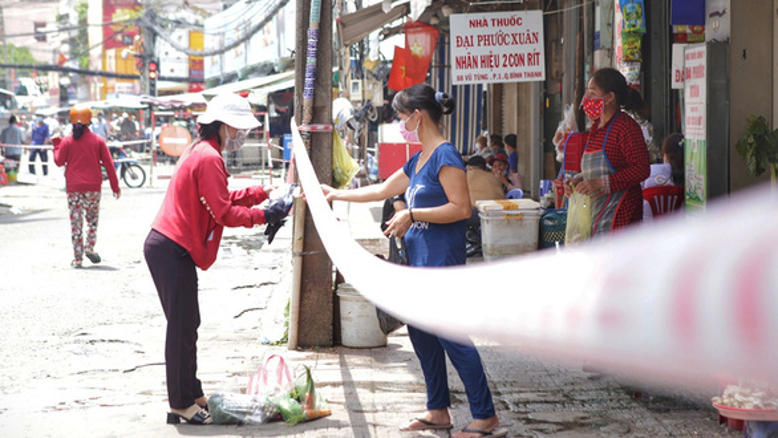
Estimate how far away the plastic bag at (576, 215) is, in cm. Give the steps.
Endpoints: (578, 191), (574, 244)
Physical size: about 34.8 cm
Apparent size = sqrt((578 - 574)^2 + (244 - 191)^2) = 53 px
Focal length: about 940 px
Depth = focal length * physical size / apparent size = 940 * 34.8 / 53 = 617.2 cm
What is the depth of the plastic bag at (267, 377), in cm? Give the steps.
Endpoints: (250, 376), (293, 376)
Physical size: about 25.6 cm
Apparent size = 293 - 250 = 43 px
Depth = focal length * physical size / apparent size = 940 * 25.6 / 43 = 559.6 cm
